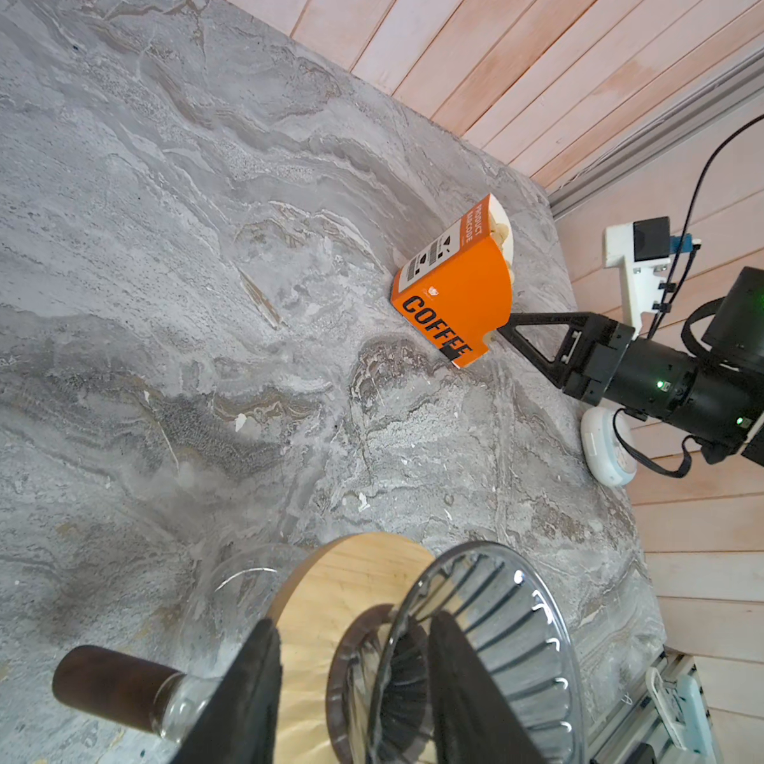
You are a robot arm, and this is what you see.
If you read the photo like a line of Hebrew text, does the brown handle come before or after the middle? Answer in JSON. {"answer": "after"}
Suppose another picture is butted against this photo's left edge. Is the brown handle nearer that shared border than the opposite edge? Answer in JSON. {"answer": "yes"}
